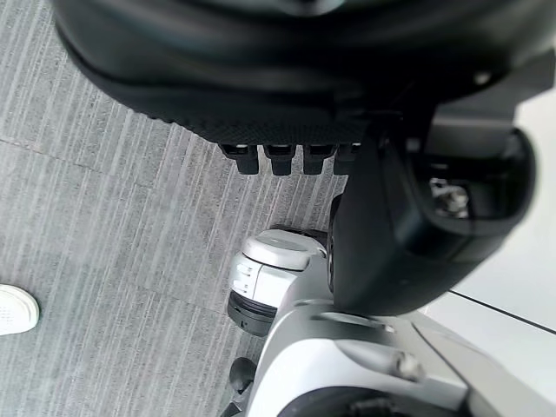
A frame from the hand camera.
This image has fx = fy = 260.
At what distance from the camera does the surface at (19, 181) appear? About 0.608 metres
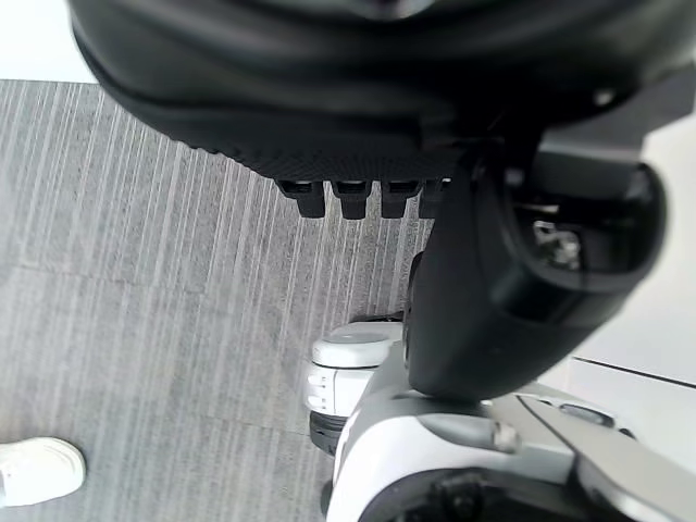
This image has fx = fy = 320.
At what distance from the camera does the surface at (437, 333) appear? About 0.072 metres
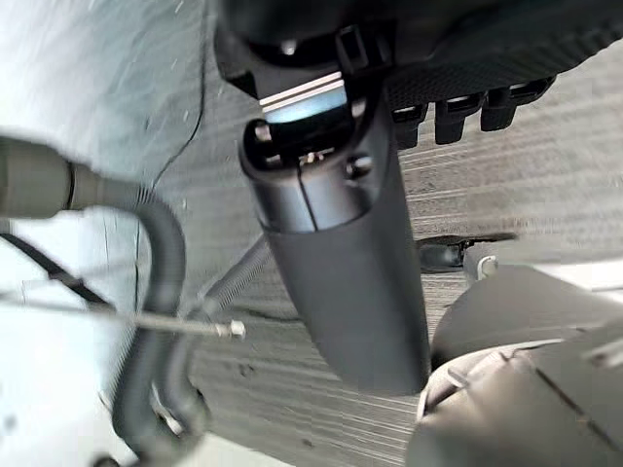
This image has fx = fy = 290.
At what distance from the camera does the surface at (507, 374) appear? About 0.079 metres
